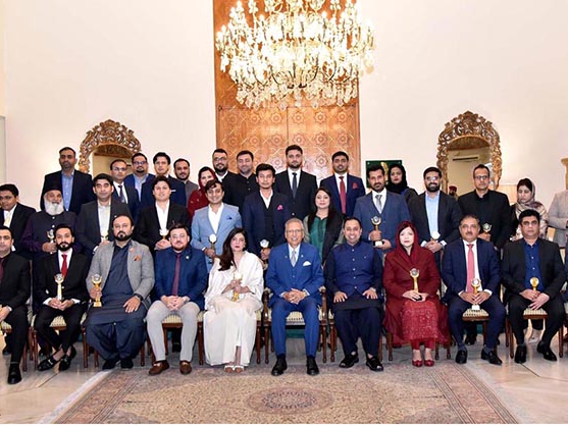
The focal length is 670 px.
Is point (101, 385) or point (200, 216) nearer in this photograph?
point (101, 385)

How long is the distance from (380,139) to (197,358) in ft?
16.0

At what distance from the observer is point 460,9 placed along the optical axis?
9.52m

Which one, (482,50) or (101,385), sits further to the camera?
(482,50)

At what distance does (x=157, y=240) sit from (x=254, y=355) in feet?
4.59

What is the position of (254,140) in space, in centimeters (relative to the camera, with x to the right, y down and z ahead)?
(-43, -107, 978)

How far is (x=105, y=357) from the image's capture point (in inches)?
219

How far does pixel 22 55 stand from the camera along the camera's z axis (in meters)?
9.86

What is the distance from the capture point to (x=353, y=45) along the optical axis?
671cm

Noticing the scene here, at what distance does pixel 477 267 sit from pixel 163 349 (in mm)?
2757

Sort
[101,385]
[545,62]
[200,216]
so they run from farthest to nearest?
[545,62] > [200,216] > [101,385]

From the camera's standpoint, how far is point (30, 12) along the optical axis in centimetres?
987

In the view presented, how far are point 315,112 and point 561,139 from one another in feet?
11.5

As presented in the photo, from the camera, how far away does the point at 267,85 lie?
7028 millimetres

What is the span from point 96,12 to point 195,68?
167cm

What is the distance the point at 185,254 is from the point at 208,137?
165 inches

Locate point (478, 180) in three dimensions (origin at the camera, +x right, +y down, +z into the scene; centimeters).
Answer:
(189, -31, 642)

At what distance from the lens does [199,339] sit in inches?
225

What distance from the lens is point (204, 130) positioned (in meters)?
9.73

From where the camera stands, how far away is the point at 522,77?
31.0ft

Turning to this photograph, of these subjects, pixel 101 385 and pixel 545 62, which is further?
pixel 545 62

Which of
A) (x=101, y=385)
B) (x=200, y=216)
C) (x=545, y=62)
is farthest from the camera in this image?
(x=545, y=62)

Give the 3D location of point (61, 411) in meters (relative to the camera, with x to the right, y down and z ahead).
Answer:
(-1.45, 1.29, 4.38)
